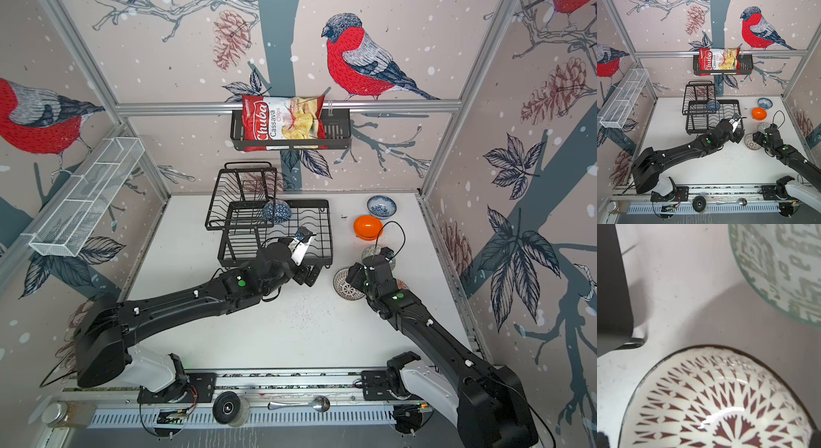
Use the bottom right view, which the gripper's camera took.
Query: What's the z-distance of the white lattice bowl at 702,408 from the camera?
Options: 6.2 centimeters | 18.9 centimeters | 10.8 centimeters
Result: 18.9 centimeters
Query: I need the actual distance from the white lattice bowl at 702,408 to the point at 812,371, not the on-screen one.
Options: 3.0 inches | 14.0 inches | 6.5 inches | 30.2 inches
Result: 3.0 inches
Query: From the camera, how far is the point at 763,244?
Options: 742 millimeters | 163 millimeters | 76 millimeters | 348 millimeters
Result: 163 millimeters
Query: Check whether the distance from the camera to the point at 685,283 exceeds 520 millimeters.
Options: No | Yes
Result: No
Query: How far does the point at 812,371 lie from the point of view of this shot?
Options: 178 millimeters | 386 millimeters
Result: 178 millimeters
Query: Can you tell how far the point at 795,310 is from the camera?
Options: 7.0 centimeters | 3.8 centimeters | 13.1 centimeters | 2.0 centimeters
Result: 13.1 centimeters
